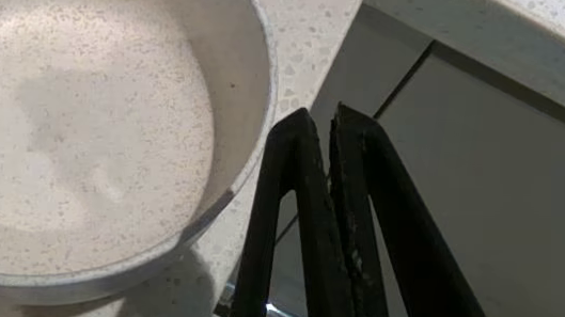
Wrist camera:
[INFO] the spot at [140, 51] distance from lens: 0.234 m
[INFO] the spot at [190, 99] distance from lens: 0.231 m
[INFO] 3D distance between the spot at [190, 99] and the spot at [140, 51]: 0.024 m
[INFO] measured distance the spot at [182, 291] to the spot at [170, 112]: 0.059 m
